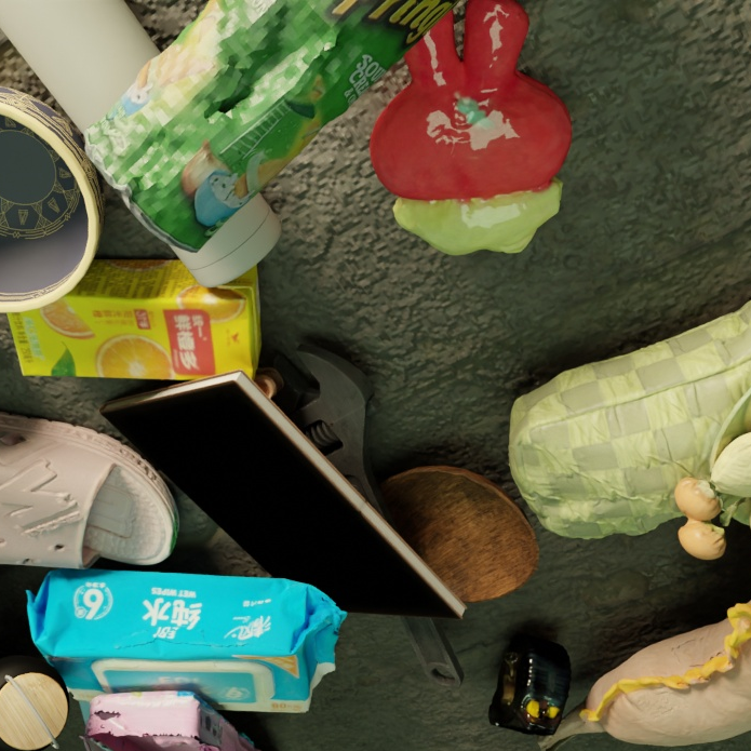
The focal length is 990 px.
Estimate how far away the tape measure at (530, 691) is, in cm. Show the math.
Opposite edges: (544, 637), (521, 732)
Real span parallel to the image plane ≈ 6.5 cm
Apparent span = √((544 − 521)² + (732 − 637)²) = 98 px
Depth = focal length × real span / apparent span = 990 × 6.5 / 98 = 65.7 cm
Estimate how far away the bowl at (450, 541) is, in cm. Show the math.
Opposite edges: (412, 468), (519, 587)
Real span parallel to the image plane ≈ 9.8 cm
Apparent span = √((519 − 412)² + (587 − 468)²) = 160 px
Depth = focal length × real span / apparent span = 990 × 9.8 / 160 = 60.6 cm
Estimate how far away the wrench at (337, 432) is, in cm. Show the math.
Opposite edges: (276, 349), (461, 682)
Real span parallel to the image plane ≈ 23.4 cm
Apparent span = √((461 − 276)² + (682 − 349)²) = 381 px
Depth = focal length × real span / apparent span = 990 × 23.4 / 381 = 60.8 cm
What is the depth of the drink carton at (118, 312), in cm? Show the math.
Opposite edges: (7, 318), (259, 318)
Real span parallel to the image plane ≈ 13.9 cm
Apparent span = 259 − 7 = 252 px
Depth = focal length × real span / apparent span = 990 × 13.9 / 252 = 54.6 cm
